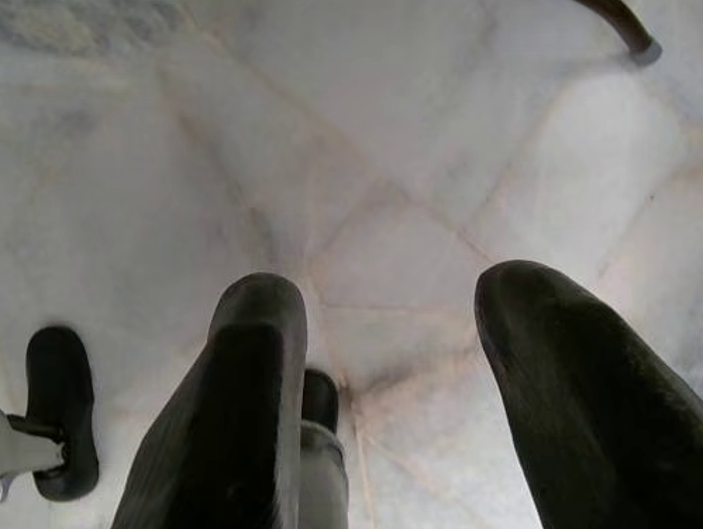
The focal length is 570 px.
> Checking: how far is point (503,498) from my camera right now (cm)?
Somewhere near 62.9 centimeters.
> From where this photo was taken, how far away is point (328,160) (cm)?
Point (328,160) sits about 65.4 centimeters away.
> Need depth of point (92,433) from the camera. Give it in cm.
I'd say 64.0 centimeters.
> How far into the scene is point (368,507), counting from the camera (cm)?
63.3 centimeters from the camera.
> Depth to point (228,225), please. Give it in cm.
Looks like 65.3 centimeters.
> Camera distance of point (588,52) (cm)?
Its depth is about 65.5 centimeters.
